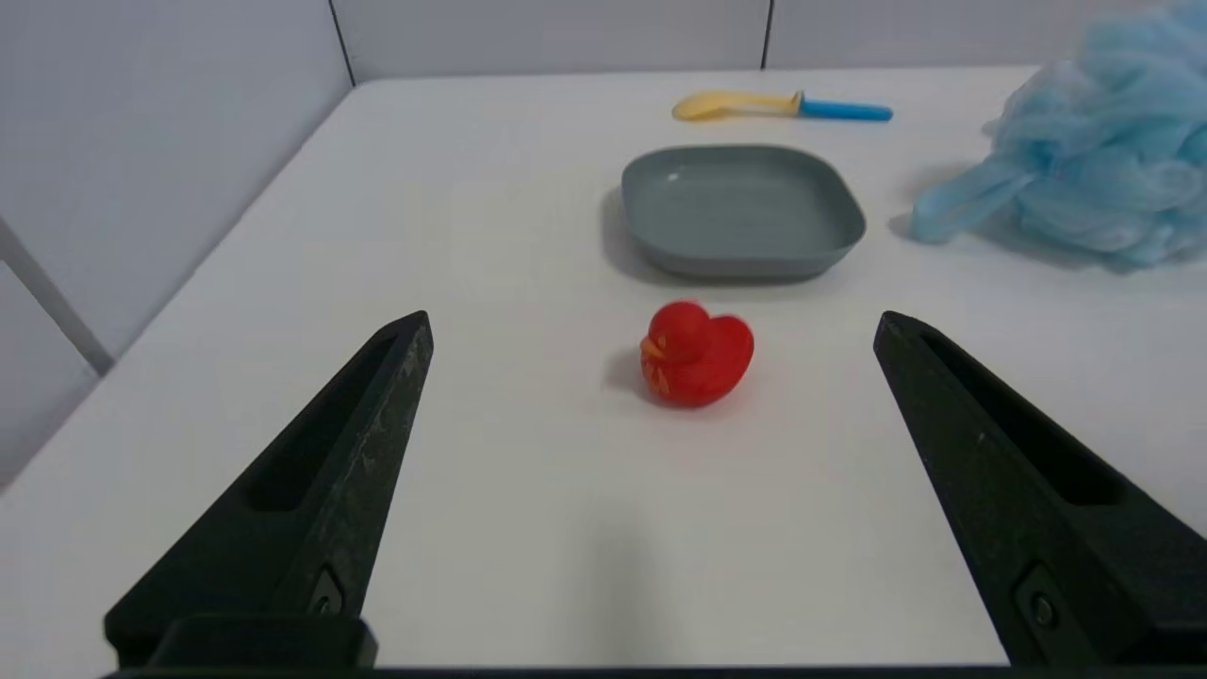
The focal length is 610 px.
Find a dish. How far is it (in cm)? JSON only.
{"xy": [741, 208], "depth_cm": 38.0}
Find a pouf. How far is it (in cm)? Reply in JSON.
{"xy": [1095, 171], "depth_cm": 30.5}
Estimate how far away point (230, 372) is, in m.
0.29
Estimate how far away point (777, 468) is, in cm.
23.9
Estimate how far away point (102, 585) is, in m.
0.21
